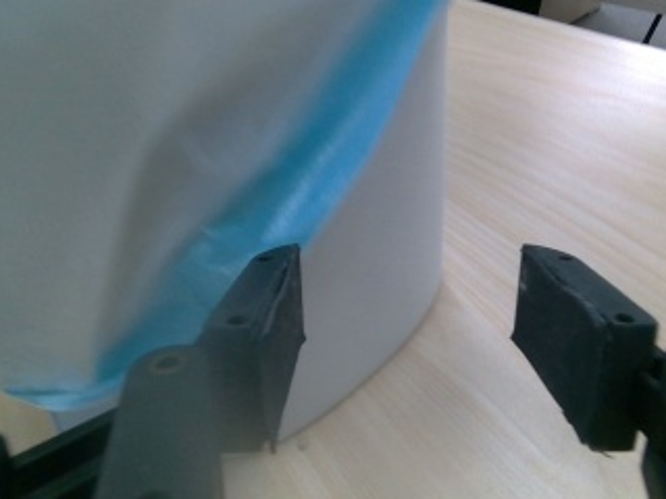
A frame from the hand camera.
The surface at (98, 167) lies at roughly 4 in from the camera.
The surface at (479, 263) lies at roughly 11 in from the camera.
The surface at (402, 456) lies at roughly 8 in from the camera.
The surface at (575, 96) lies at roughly 14 in from the camera.
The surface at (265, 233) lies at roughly 5 in from the camera.
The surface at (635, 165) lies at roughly 12 in from the camera.
